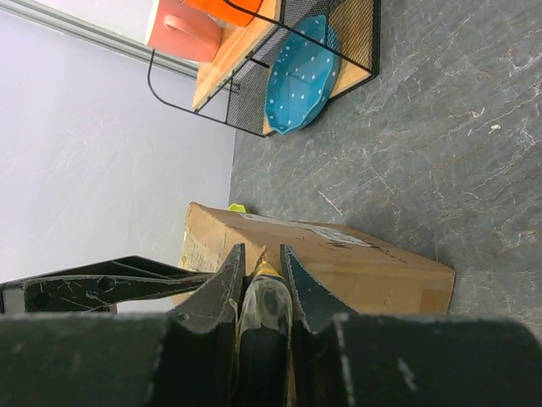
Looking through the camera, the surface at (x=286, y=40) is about 60.9 centimetres away.
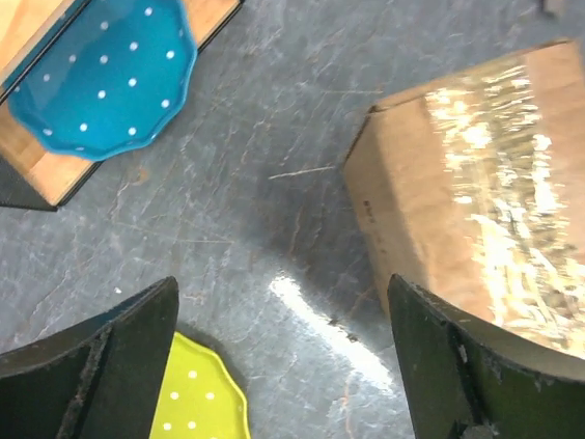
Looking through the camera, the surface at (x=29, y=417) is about 6.3 centimetres away.
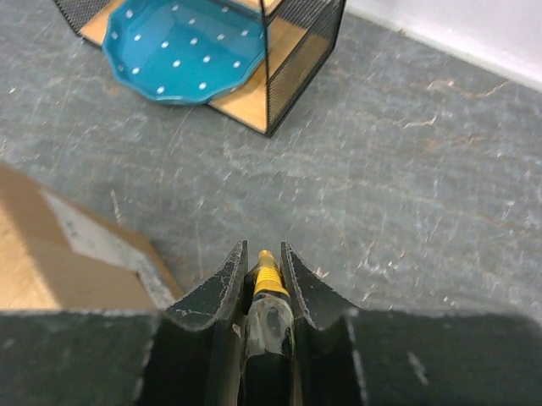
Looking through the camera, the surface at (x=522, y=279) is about 32.6 centimetres away.
